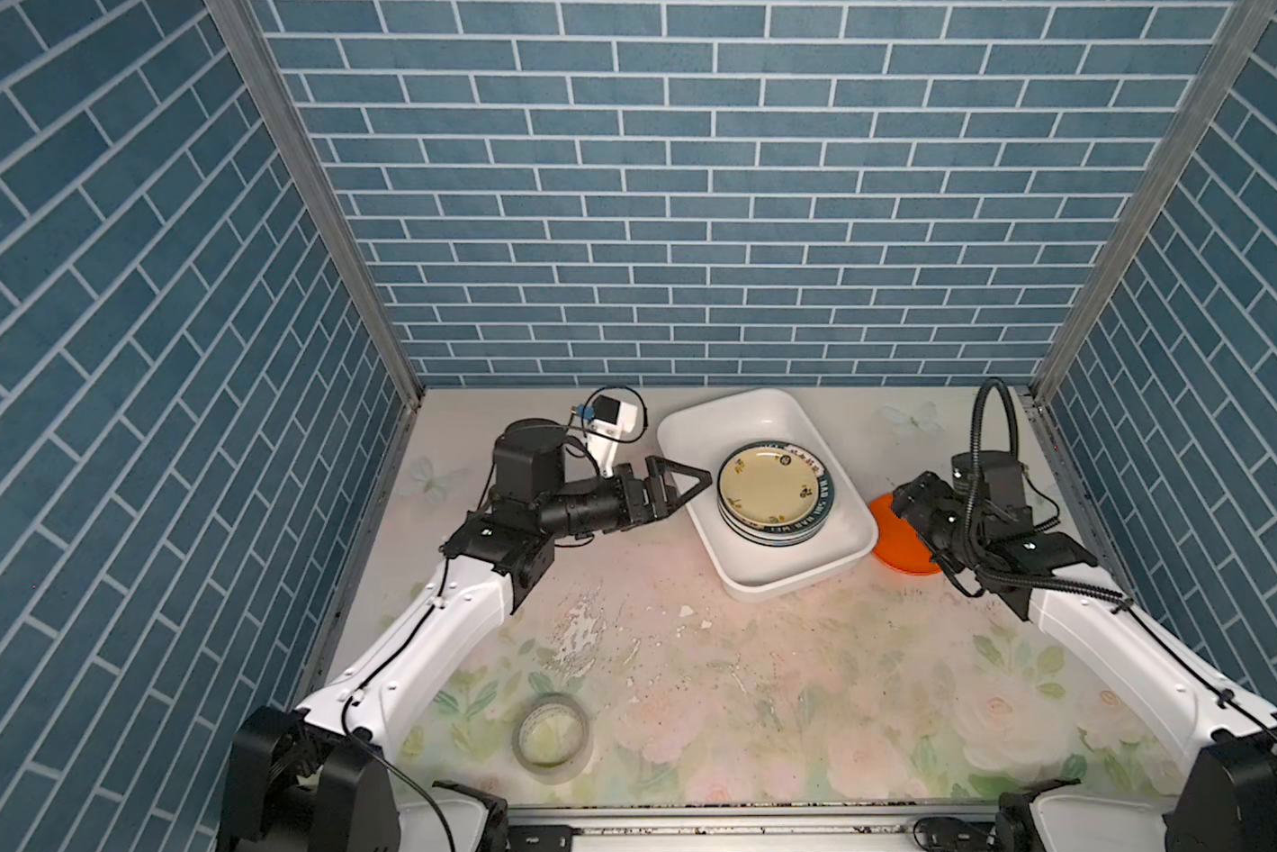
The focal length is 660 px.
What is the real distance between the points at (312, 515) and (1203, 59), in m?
1.354
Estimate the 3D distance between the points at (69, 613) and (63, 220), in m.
0.350
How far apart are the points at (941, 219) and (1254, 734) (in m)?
0.798
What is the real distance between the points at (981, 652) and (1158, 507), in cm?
34.6
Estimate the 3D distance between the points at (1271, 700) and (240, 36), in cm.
146.0
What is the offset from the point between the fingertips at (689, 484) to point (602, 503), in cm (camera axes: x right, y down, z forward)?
-8.9, 1.7, -7.6
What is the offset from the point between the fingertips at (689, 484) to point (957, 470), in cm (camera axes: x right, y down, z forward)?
27.6, -1.9, -9.0
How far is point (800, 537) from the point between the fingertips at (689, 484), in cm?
30.0
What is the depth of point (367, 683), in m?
0.458
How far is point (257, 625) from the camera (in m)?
0.844
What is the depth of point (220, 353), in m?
0.776
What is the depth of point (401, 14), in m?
0.812
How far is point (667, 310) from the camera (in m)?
1.153
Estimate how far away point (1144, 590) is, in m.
1.007
